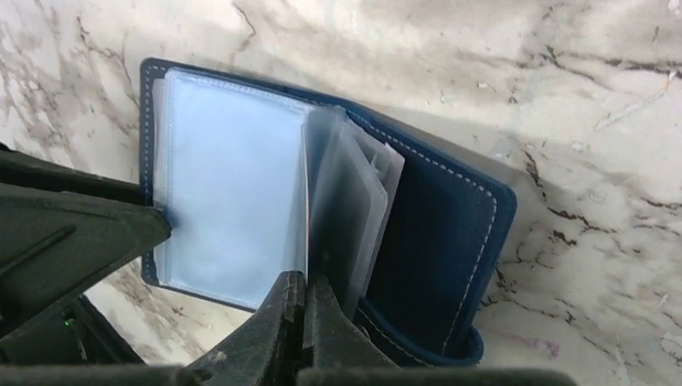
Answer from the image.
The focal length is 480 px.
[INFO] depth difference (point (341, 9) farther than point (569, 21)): 0.04 metres
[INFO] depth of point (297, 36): 0.18 metres
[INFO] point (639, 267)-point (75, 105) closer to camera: point (639, 267)
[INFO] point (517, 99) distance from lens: 0.14 metres
